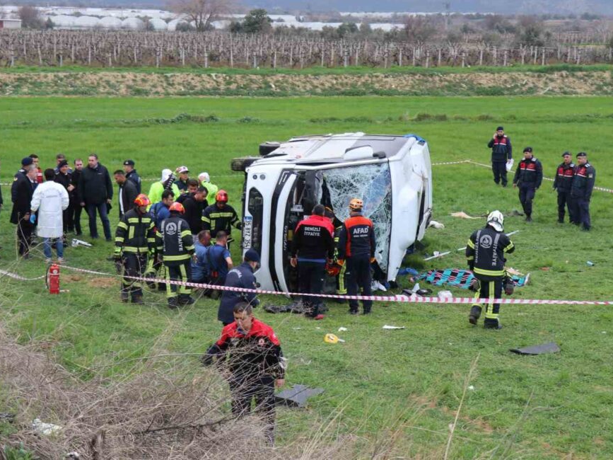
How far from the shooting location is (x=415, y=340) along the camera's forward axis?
11062mm

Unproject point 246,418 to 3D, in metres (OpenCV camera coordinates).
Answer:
(-0.46, 1.45, 6.48)

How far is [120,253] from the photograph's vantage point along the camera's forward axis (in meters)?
12.8

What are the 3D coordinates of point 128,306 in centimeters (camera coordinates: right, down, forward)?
(-255, 109, 1199)

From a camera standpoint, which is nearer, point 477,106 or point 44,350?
point 44,350

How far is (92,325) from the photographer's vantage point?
10.5 metres

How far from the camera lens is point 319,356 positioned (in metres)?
10.1

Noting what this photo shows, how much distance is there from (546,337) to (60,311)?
6394 mm

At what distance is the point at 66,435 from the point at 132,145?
23.9 metres

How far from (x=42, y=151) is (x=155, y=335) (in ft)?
61.6

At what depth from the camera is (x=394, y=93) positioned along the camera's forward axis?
58075mm

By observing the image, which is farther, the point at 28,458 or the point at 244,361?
the point at 244,361

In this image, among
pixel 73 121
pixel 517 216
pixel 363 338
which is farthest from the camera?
pixel 73 121

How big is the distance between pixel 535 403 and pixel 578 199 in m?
10.7

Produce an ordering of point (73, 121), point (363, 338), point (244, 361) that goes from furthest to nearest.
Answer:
point (73, 121)
point (363, 338)
point (244, 361)

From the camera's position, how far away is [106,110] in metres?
42.0

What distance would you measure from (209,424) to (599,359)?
5.93 metres

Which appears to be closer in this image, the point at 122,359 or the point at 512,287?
the point at 122,359

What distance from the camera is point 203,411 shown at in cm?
651

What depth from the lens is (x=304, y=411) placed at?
7663mm

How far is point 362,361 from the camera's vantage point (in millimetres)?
9882

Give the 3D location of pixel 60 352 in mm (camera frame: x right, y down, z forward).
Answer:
(-2367, 1174, 8044)

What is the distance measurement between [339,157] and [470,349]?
15.0 feet
